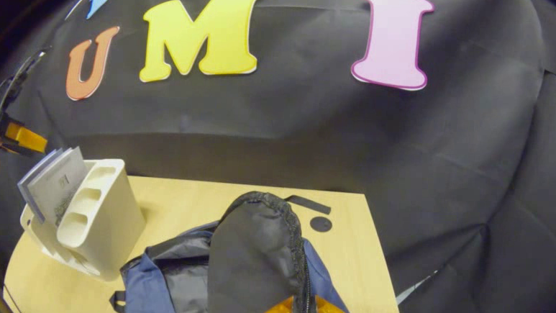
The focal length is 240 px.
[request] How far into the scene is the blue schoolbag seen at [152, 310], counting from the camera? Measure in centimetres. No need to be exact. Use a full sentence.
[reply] Measured from the camera, the blue schoolbag seen at [152, 310] is 31cm away.
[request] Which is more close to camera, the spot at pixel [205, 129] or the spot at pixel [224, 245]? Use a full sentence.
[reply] Between the spot at pixel [205, 129] and the spot at pixel [224, 245], the one closer to the camera is the spot at pixel [224, 245].
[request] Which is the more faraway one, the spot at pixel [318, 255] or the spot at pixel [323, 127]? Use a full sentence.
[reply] Of the spot at pixel [318, 255] and the spot at pixel [323, 127], the camera is farther from the spot at pixel [323, 127].
